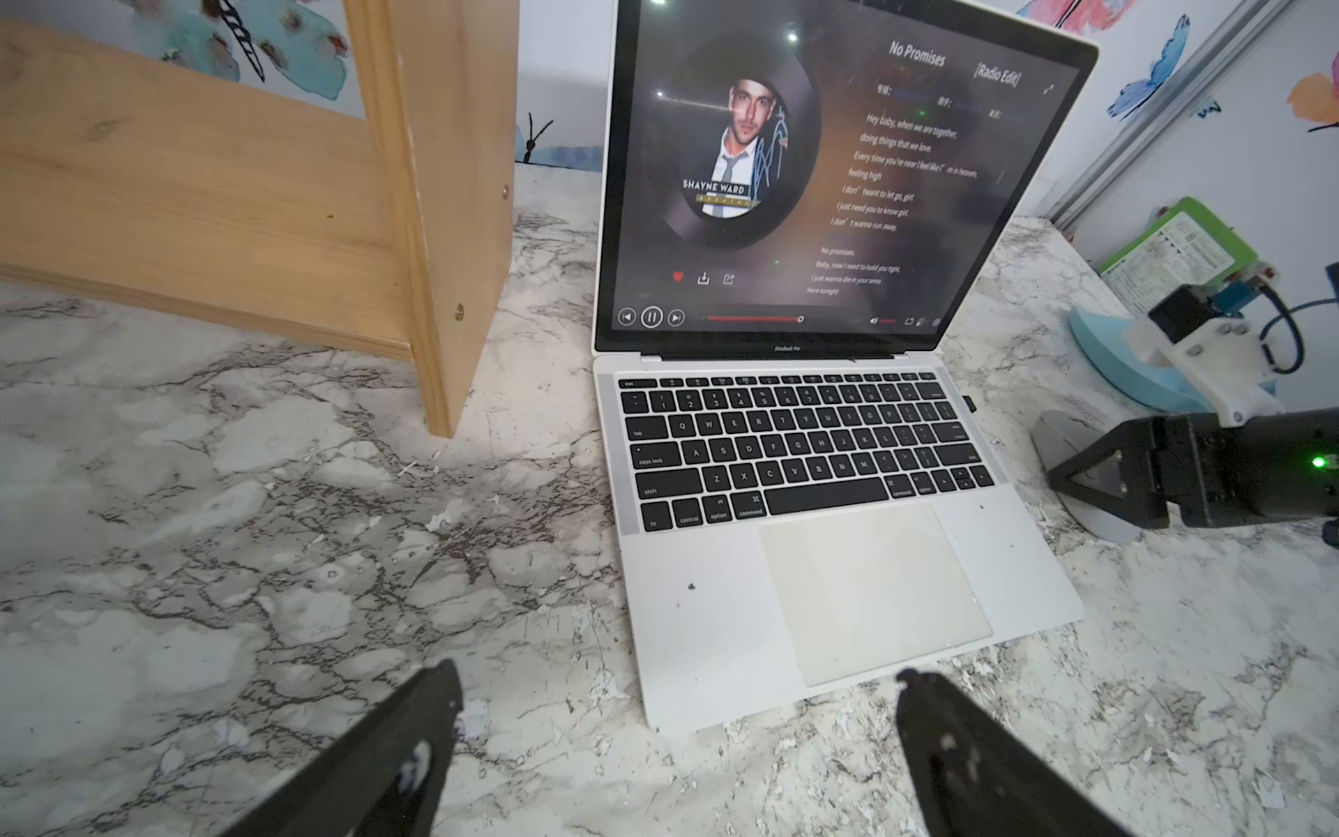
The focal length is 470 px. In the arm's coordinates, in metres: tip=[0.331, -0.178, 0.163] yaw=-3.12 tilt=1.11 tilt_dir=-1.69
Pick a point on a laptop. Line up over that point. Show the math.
Laptop: pixel (830, 137)
Where the gripper would land: (589, 743)
Gap right in the picture ≈ 0.093 m
Gap up in the picture ≈ 0.268 m
Picture right, in the arm's axes = (cos(yaw), sin(yaw)) = (cos(-3.12), sin(-3.12)) = (-1.000, -0.022)
Picture up, in the arm's axes = (-sin(yaw), cos(yaw)) = (0.022, -1.000)
Move = gap right × picture right + gap up × picture up = 0.093 × (-1.000, -0.022) + 0.268 × (0.022, -1.000) = (-0.087, -0.270) m
Goal = tip + move = (0.331, -0.178) + (-0.087, -0.270) = (0.244, -0.448) m
Length of the move = √((-0.087)² + (-0.270)²) = 0.284 m
Lined up before the move (within 0.02 m)? 0.284 ≥ 0.02, so no
